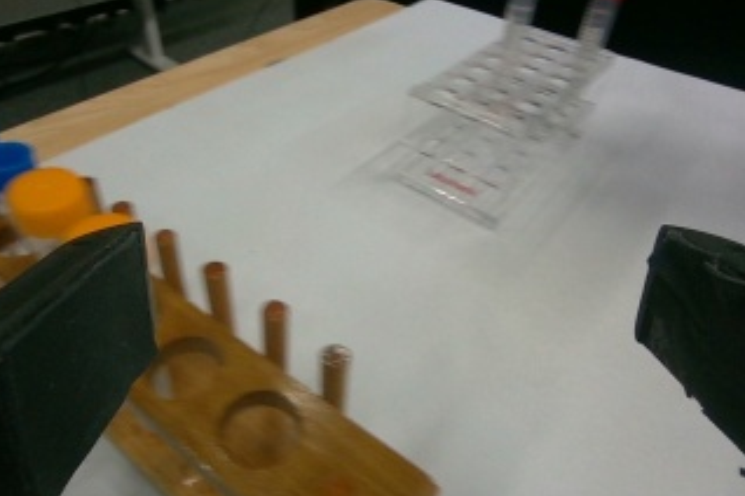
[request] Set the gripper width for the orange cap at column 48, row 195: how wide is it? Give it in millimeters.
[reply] 20 millimetres
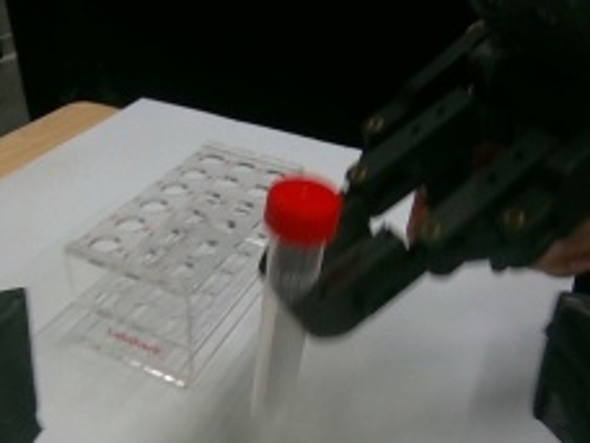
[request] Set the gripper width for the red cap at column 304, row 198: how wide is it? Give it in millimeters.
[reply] 20 millimetres
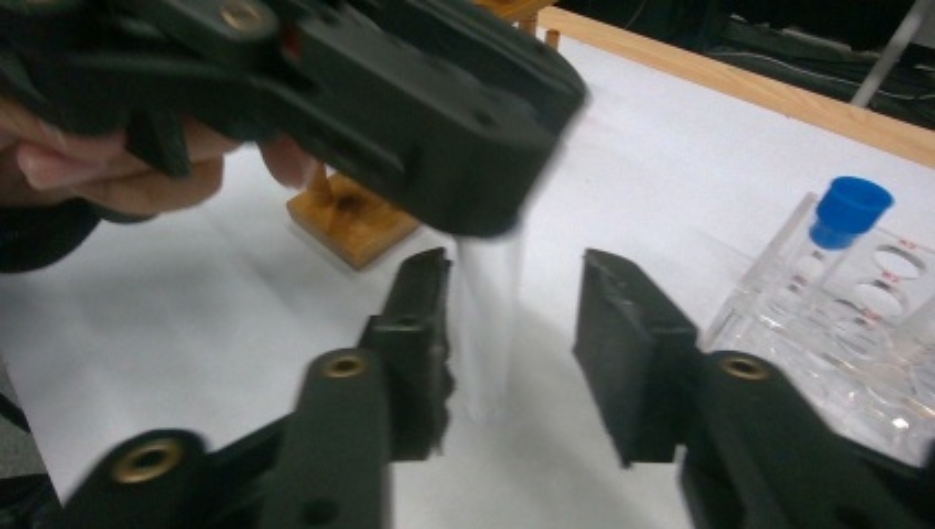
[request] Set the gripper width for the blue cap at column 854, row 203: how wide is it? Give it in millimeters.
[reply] 15 millimetres
